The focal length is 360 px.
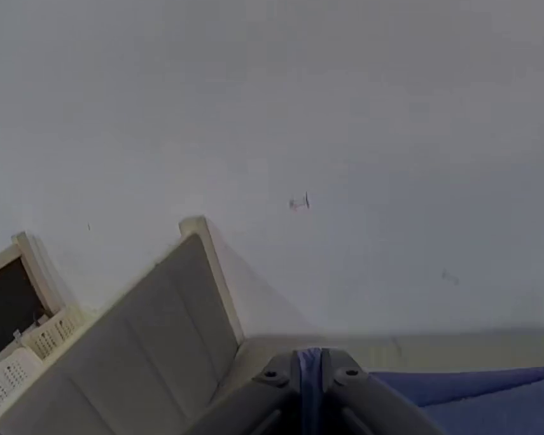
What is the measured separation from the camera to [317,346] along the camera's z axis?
0.908 m

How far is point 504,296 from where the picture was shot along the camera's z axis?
72.0 cm

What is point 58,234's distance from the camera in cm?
114.8

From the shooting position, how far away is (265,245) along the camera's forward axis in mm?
874

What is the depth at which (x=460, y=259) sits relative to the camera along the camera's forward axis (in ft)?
2.380

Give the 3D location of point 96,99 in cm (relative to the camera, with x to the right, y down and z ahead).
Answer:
(-47.5, -30.9, 87.0)

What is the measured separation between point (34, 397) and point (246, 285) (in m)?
0.602

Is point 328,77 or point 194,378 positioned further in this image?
point 194,378

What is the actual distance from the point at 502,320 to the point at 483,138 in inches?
18.03

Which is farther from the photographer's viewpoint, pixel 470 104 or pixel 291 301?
pixel 291 301

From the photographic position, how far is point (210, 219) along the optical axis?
2.940 ft

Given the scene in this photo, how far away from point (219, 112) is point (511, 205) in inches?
25.92

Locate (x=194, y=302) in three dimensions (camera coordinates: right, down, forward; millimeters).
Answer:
(-179, 193, 804)

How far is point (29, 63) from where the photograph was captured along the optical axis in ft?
2.978

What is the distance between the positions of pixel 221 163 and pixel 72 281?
0.839 m

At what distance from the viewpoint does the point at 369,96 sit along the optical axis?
656 mm

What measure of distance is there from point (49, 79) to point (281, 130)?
0.734m

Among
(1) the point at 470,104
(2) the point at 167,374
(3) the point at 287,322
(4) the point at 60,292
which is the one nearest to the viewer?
(1) the point at 470,104

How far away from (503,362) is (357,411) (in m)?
0.824

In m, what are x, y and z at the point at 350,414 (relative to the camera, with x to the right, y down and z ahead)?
(0.017, 0.046, 0.075)

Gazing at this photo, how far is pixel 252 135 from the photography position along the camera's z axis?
769mm

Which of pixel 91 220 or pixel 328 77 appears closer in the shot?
pixel 328 77

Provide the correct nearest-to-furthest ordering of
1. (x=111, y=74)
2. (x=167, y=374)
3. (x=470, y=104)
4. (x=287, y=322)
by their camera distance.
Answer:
(x=470, y=104) → (x=167, y=374) → (x=111, y=74) → (x=287, y=322)
